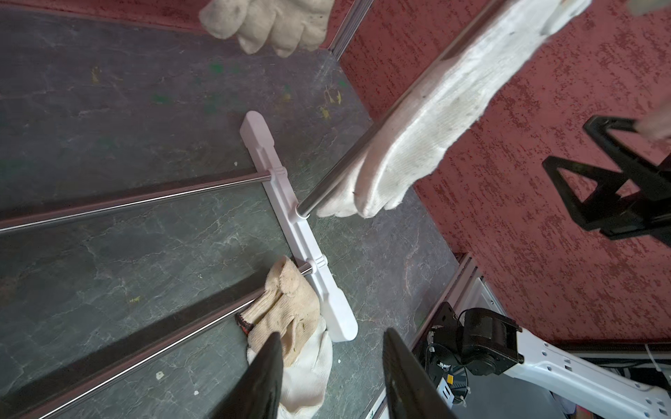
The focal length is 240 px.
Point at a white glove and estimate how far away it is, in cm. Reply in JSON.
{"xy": [306, 376], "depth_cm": 33.1}
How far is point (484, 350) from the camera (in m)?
0.362
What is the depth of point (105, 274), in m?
0.267
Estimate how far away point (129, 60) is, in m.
0.378
